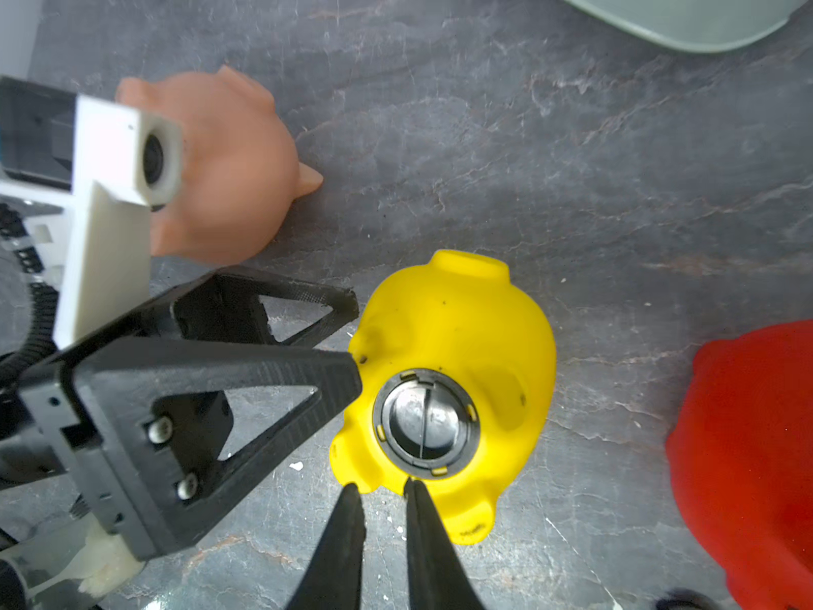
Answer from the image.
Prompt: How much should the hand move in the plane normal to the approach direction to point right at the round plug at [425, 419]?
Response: 0.7 in to the right and 0.8 in down.

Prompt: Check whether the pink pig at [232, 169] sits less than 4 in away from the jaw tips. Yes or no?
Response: No.

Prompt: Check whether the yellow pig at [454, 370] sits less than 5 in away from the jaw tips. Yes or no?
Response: Yes.

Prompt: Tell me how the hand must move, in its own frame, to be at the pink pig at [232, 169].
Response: 3.5 in to the left, 2.5 in up and 5.8 in forward.

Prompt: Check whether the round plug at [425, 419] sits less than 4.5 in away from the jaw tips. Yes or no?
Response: Yes.

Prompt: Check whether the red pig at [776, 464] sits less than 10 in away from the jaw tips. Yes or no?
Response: Yes.

